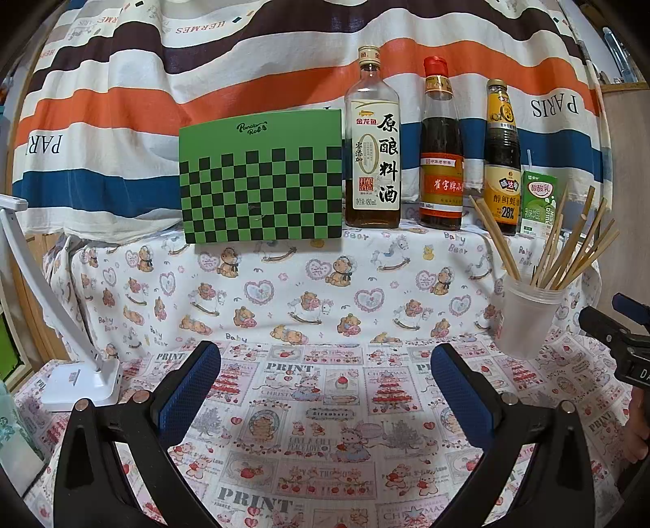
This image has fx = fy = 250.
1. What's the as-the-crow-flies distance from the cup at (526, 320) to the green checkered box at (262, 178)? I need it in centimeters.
approx. 34.3 cm
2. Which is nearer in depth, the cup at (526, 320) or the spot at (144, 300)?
the cup at (526, 320)
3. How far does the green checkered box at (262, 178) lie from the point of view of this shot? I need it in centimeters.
approx. 22.7 cm
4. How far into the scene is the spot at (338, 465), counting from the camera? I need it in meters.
approx. 0.148 m
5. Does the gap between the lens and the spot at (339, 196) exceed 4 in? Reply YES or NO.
YES
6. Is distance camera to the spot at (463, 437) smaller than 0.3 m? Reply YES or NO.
YES
